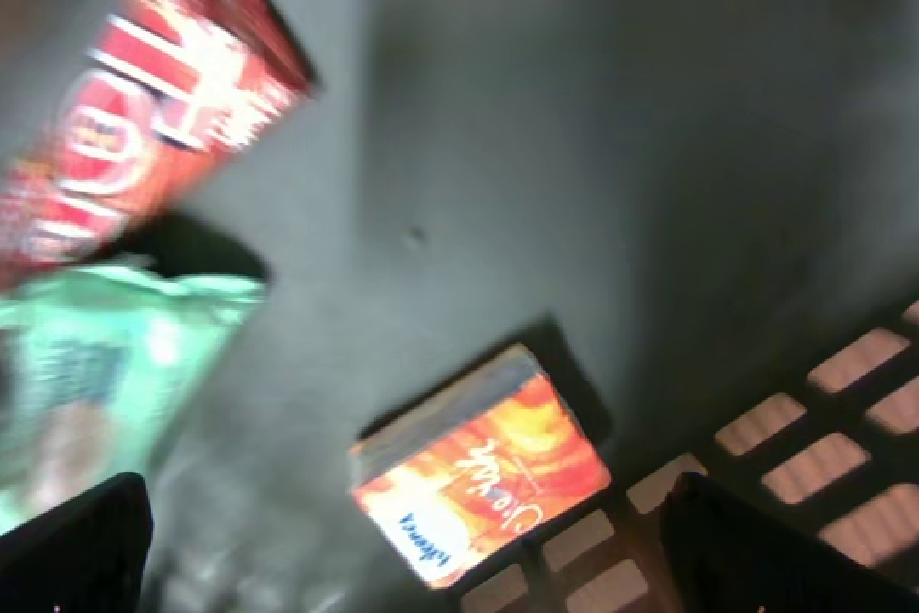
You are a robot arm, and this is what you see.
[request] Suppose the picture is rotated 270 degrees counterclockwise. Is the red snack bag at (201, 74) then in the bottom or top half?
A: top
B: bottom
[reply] A
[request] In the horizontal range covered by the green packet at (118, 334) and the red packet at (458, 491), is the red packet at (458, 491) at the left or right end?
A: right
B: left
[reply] A
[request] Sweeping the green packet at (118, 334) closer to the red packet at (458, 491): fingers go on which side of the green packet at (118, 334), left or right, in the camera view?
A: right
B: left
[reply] B
